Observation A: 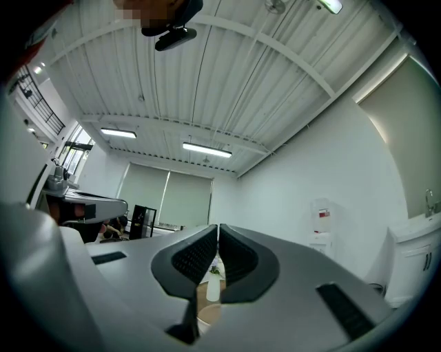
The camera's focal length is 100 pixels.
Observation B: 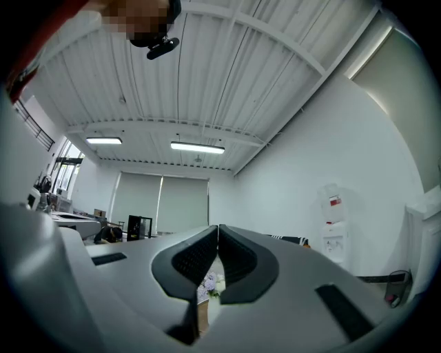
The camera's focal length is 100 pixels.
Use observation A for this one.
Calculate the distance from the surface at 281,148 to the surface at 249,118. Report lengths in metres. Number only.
1.07
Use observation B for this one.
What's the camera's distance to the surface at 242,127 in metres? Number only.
2.10
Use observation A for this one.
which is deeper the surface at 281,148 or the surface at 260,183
surface at 260,183
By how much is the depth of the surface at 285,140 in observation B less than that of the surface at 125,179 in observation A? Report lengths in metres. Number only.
1.26
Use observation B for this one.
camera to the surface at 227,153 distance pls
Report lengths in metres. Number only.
2.94
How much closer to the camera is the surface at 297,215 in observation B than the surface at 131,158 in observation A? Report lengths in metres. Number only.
1.81
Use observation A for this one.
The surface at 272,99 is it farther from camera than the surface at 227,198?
No
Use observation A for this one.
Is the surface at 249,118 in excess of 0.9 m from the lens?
Yes
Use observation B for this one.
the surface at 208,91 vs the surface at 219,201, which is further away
surface at 219,201
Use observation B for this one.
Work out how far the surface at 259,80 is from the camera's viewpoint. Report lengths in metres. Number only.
1.20
